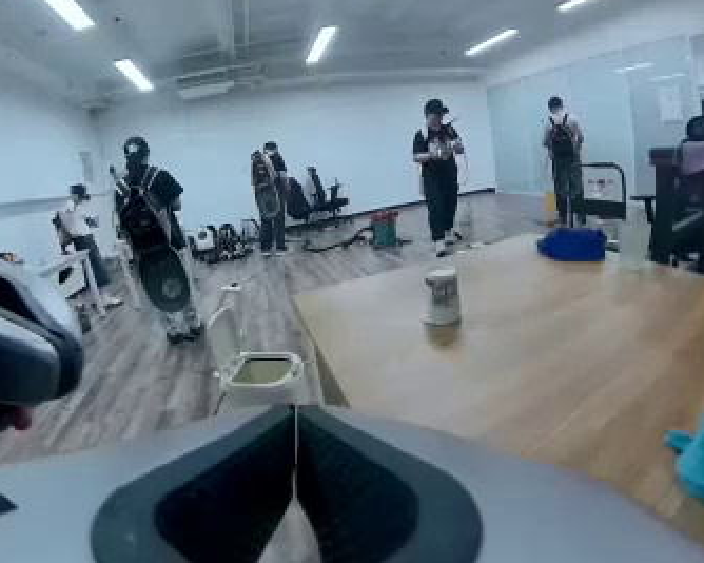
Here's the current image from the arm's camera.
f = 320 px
Taking depth into account, the spot at pixel 180,154 and the spot at pixel 197,264 are 2.3 metres apart.
By my estimate, the spot at pixel 95,167 is 4.5 metres from the camera.
Seen from the camera, the spot at pixel 28,15 lies at a depth of 1.5 metres.
The spot at pixel 28,15 and the spot at pixel 258,102 sit about 4.1 metres from each other.
The distance from the spot at pixel 138,26 to the spot at pixel 11,180 is 2.6 metres.
The estimated depth of the spot at pixel 138,26 from the camera is 2.8 metres.
The distance between the lens and the spot at pixel 258,102 is 5.3 metres.
